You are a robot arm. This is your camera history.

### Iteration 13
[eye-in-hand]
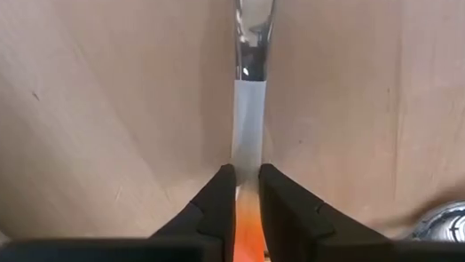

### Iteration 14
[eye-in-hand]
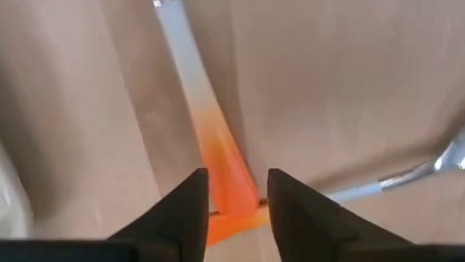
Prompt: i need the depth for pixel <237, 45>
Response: 0.107 meters

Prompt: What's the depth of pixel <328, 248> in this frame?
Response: 0.067 meters

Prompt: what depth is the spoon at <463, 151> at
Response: 0.120 meters

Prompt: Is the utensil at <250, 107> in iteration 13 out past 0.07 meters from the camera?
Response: yes

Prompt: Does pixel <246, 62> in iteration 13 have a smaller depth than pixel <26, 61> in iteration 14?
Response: yes

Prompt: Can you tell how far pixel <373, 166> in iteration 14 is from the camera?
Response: 0.127 meters

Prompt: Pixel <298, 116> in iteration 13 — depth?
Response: 0.103 meters

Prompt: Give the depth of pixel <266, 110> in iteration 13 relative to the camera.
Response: 0.096 meters

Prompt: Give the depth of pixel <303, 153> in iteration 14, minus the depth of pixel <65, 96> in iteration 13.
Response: 0.041 meters

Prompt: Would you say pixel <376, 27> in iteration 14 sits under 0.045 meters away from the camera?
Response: no

